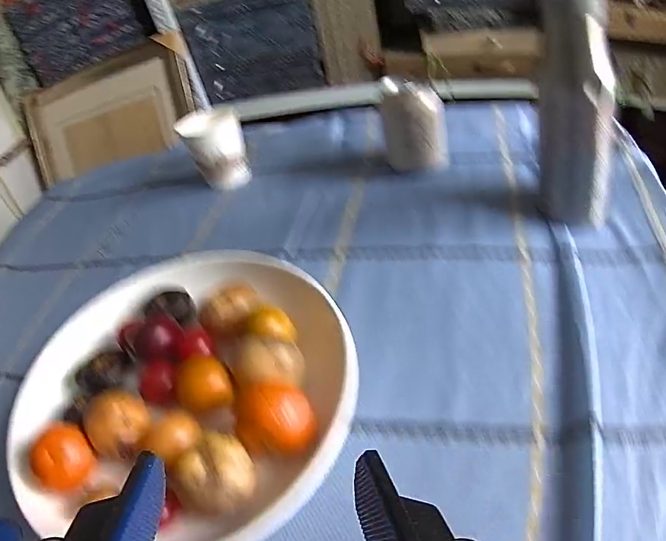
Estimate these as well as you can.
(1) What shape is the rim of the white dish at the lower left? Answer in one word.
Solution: Round
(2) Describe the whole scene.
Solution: A table covered with a blue cloth with light and dark stripes holds a white bowl of mixed round fruit in orange, yellow, red and dark colors. Farther back stand a white cup, a short pale container and a tall grey cylindrical object. Behind the table are a framed panel and other blurry items, and two dark gripper fingers show at the bottom edge.
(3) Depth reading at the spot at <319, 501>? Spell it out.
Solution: Ten inches.
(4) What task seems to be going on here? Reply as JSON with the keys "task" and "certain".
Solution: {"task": "gripper positioned near a bowl of fruit, possibly to pick up a piece", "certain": false}
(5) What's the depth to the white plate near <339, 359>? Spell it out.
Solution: Eleven inches.
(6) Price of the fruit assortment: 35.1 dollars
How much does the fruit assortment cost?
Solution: The fruit assortment costs 35.1 dollars.
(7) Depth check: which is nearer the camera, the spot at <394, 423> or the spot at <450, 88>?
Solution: The spot at <394, 423>.
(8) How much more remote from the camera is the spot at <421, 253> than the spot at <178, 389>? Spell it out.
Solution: Four inches.
